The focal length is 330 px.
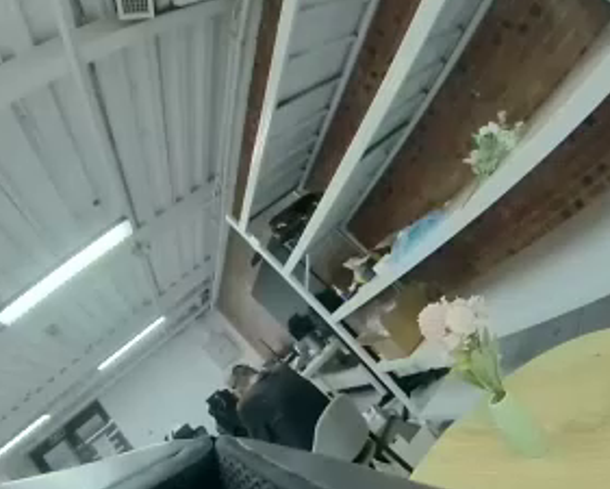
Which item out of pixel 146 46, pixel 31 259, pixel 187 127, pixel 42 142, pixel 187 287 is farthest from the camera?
pixel 187 287

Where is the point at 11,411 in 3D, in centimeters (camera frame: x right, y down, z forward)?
(-424.4, 246.1, 319.6)

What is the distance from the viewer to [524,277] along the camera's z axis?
136.2cm

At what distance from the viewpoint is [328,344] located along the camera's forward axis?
321.3 cm

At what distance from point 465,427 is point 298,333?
2.713 meters

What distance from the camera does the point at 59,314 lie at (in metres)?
2.868

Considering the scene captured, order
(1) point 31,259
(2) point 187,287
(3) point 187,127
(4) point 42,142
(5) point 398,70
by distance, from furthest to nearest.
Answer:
1. (2) point 187,287
2. (3) point 187,127
3. (1) point 31,259
4. (4) point 42,142
5. (5) point 398,70

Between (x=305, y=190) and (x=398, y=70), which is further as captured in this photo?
(x=305, y=190)

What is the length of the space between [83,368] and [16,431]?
1.570 m

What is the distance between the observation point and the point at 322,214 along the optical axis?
5.165 feet

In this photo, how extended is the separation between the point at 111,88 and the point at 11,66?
27.52 inches

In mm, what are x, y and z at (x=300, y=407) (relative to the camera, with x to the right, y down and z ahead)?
(5, 784, 1487)

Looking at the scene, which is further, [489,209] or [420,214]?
[420,214]

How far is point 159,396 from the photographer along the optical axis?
4.973 metres

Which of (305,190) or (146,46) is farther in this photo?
(305,190)

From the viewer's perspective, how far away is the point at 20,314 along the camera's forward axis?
175.2 cm

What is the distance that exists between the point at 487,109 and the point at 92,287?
3707 mm

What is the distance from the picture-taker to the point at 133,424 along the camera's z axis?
464.1 cm

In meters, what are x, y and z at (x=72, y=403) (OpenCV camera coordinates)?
(-3.907, 2.731, 4.278)

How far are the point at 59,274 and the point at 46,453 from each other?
5048mm

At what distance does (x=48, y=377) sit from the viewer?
11.593ft

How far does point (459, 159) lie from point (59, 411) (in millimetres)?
6366

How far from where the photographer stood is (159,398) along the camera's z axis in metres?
4.960
